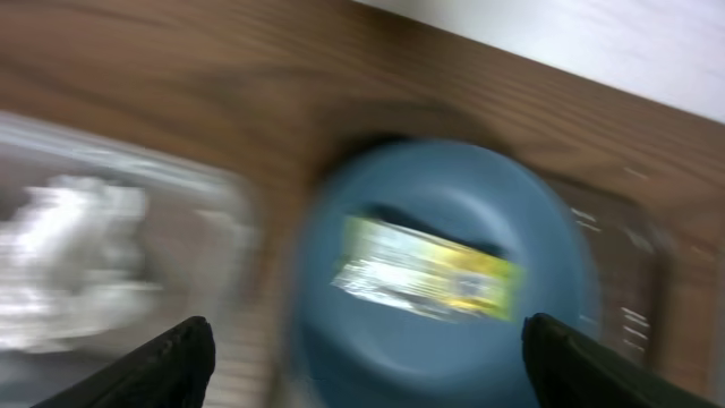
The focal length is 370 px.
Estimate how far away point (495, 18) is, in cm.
27.6
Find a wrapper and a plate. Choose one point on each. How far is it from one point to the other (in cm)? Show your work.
Wrapper: pixel (431, 266), depth ≈ 25.4 cm
Plate: pixel (454, 329), depth ≈ 27.7 cm
Offset across the image ≈ 5.6 cm
Depth offset = 27.7 − 25.4 = 2.3 cm
Distance = √(offset across the image² + depth offset²) = √(5.6² + 2.3²) = 6.1 cm
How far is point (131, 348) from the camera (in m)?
0.237
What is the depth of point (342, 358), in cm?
24.9
